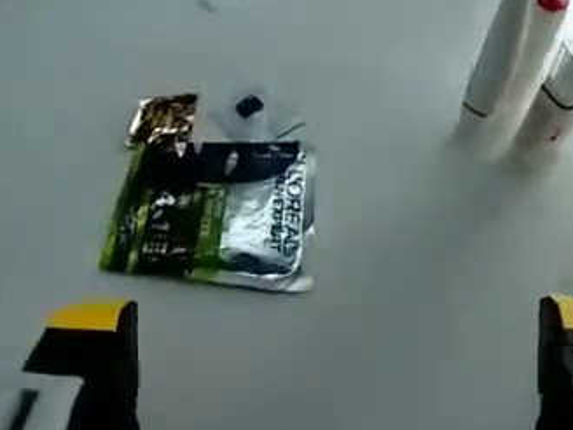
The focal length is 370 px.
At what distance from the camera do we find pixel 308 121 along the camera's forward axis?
0.30 m

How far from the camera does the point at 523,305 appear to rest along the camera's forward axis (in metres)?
0.21

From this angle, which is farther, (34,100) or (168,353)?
(34,100)

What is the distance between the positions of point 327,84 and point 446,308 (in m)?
0.22

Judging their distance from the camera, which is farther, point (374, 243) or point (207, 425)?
point (374, 243)

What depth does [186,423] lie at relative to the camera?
0.660 feet

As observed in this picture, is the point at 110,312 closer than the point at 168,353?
Yes

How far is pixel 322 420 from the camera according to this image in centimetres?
19.7

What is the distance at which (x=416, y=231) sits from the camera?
248 millimetres

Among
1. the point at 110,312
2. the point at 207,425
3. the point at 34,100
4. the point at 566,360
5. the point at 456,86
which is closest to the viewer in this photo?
the point at 566,360

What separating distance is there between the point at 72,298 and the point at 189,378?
0.11 metres

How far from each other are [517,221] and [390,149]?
118mm

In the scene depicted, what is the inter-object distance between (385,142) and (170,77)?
225mm

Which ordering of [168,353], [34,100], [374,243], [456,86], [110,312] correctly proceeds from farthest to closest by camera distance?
[34,100] → [456,86] → [374,243] → [168,353] → [110,312]

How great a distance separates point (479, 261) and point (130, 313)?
0.721ft

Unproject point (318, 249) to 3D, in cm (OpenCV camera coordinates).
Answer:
(2.1, 2.3, 25.0)

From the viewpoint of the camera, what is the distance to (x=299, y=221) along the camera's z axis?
259 mm

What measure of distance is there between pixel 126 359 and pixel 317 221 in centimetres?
18.7

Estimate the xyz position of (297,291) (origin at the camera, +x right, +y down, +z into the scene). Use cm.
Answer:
(0.6, 5.0, 23.7)

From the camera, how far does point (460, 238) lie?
0.24 metres

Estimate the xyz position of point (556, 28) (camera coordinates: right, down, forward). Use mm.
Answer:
(211, -137, 204)

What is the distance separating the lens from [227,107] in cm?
31.9

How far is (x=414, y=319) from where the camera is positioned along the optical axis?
0.22 metres
